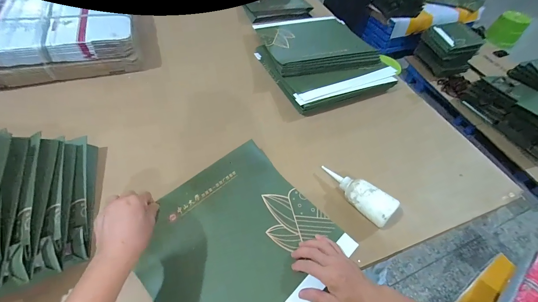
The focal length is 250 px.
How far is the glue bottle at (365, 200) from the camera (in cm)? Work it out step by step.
Opposite edges: (322, 165), (390, 217)
Physical span ~ 17.5 cm
Apparent span = sqrt((390 - 322)**2 + (217 - 165)**2) = 86 px
Depth = focal length * physical span / apparent span = 250 * 17.5 / 86 = 50.9 cm
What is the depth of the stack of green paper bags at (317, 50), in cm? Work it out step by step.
Opposite edges: (256, 29), (379, 61)
Physical span ~ 41.8 cm
Apparent span = sqrt((379 - 256)**2 + (61 - 29)**2) = 127 px
Depth = focal length * physical span / apparent span = 250 * 41.8 / 127 = 82.3 cm
